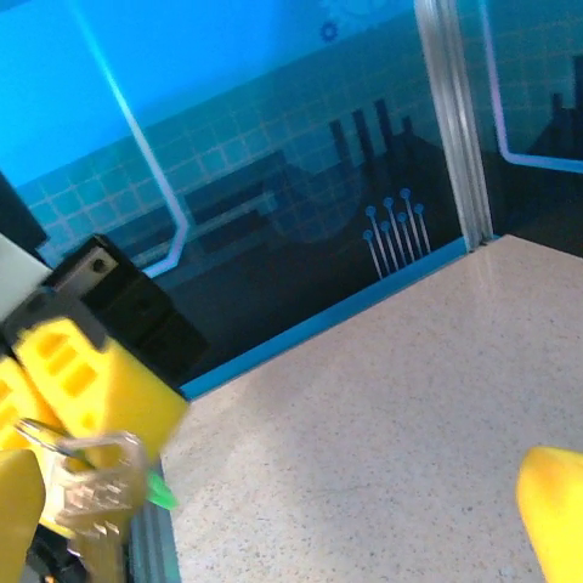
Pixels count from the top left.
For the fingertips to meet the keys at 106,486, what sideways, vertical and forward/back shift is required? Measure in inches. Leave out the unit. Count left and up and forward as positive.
1.6, -0.7, 0.5
